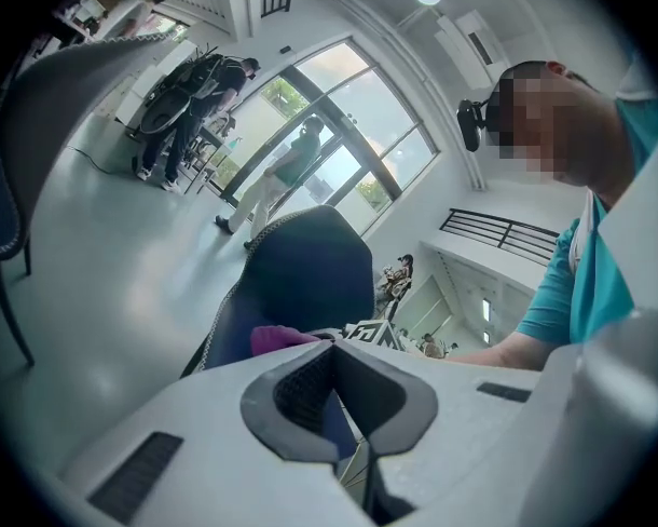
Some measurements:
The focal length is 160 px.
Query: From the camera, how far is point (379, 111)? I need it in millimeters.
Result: 2591 mm
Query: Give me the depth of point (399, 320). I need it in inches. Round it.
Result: 184 in
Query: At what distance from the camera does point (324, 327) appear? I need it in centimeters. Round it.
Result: 51 cm
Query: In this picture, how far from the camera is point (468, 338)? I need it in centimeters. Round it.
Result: 492 cm
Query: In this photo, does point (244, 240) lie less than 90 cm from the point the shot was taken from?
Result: Nope
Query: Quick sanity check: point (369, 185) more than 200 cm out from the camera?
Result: Yep
